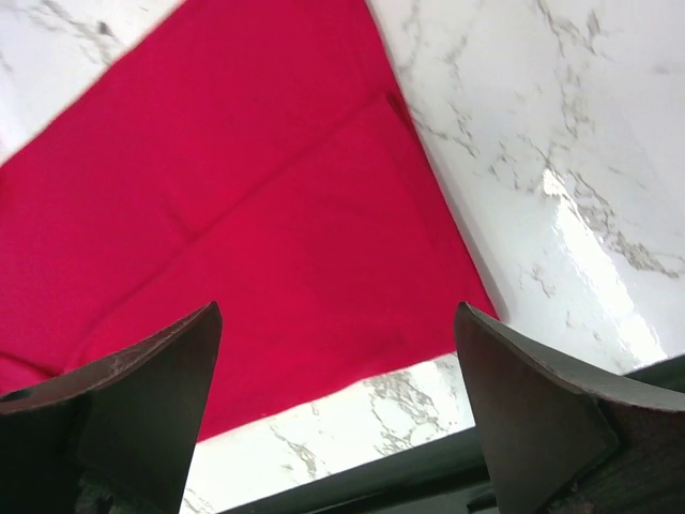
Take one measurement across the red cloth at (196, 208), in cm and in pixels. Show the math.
True span ≈ 29.4 cm
Edge pixels: (139, 46), (268, 413)
Span in pixels = √((268 − 139)² + (413 − 46)²) = 389 px
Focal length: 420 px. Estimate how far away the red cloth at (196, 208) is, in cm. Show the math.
Distance from the camera = focal length × true span / span in pixels = 420 × 29.4 / 389 = 31.7 cm
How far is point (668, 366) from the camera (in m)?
0.224
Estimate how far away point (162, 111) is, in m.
0.309
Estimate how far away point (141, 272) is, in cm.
34.4
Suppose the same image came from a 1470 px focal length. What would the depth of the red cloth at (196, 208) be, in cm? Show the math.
Distance from the camera = focal length × true span / span in pixels = 1470 × 29.4 / 389 = 111.1 cm
